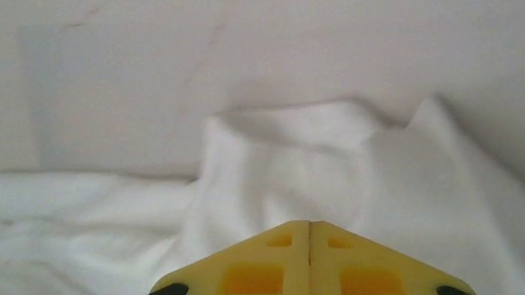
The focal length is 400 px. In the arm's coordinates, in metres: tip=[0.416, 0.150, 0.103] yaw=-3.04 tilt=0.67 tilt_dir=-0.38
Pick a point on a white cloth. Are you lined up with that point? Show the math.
White cloth: at (80, 244)
Where the gripper would land if lowered straight down: (426, 154)
Offset right in the picture ≈ -0.309 m
Offset up in the picture ≈ -0.145 m
Picture right, in the arm's axes = (cos(yaw), sin(yaw)) = (cos(-3.04), sin(-3.04)) = (-0.995, -0.101)
Picture up, in the arm's axes = (-sin(yaw), cos(yaw)) = (0.101, -0.995)
Move = offset right · picture right + offset up · picture up = -0.309 · (-0.995, -0.101) + (-0.145) · (0.101, -0.995) = (0.293, 0.175) m
Target = tip + move = (0.416, 0.150) + (0.293, 0.175) = (0.709, 0.325) m
Length of the move = √(0.293² + 0.175²) = 0.341 m
Lined up (within 0.02 m)? 0.341 ≥ 0.02, so no
